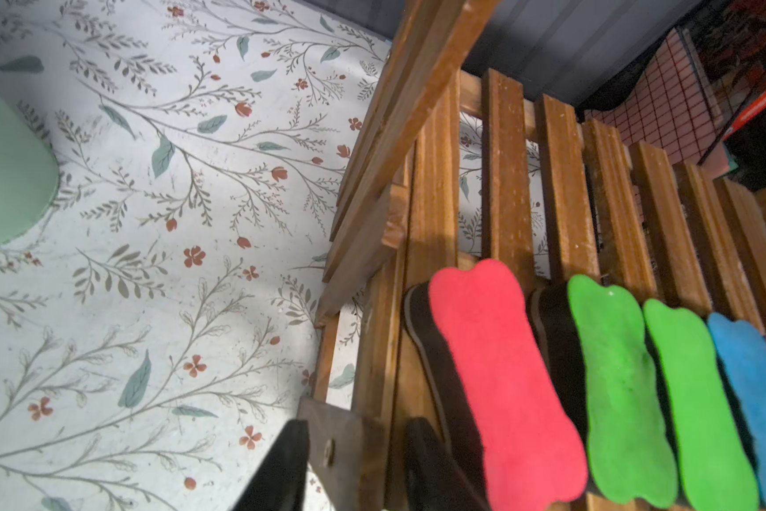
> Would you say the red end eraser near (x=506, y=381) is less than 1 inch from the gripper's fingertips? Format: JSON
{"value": false}
